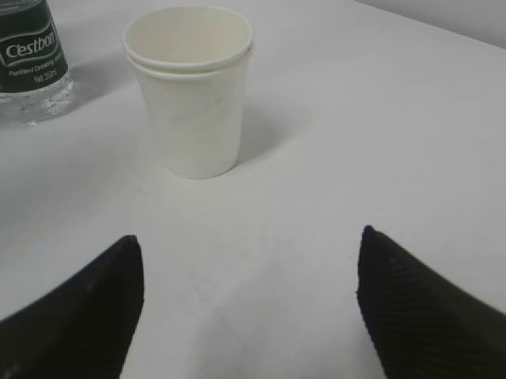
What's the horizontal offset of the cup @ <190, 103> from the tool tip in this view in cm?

Left by 3.0 cm.

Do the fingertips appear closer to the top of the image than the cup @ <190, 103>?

No.

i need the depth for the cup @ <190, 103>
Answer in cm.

20.4 cm.

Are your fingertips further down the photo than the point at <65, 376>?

No.

